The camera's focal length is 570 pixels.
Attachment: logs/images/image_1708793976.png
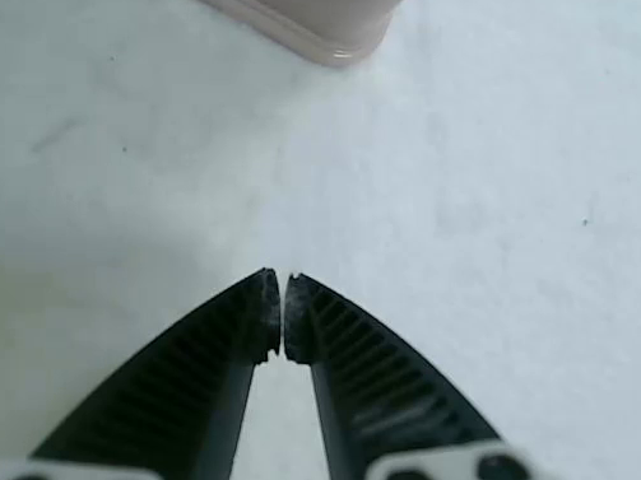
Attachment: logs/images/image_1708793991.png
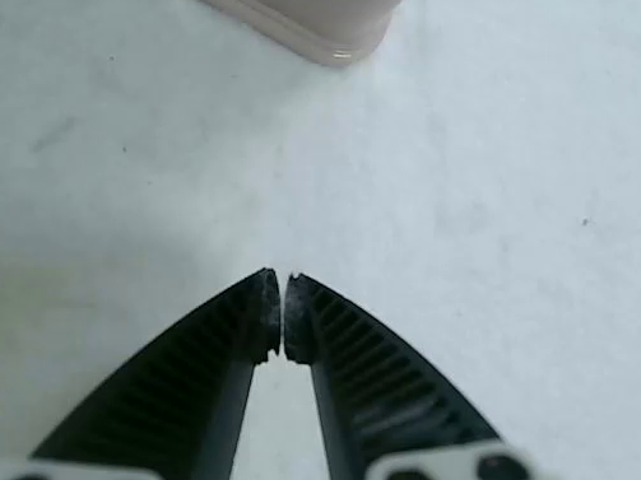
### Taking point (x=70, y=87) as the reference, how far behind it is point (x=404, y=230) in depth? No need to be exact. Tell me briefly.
Around 1 inch deeper.

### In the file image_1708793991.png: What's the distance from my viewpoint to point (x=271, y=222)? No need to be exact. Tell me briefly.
Close to 7 inches.

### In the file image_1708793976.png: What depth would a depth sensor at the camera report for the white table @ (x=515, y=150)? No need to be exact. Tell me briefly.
Roughly 8 inches.

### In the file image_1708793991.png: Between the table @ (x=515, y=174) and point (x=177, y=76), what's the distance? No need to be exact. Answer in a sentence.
I get 5 inches.

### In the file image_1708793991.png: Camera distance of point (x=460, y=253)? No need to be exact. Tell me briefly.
Looks like 7 inches.

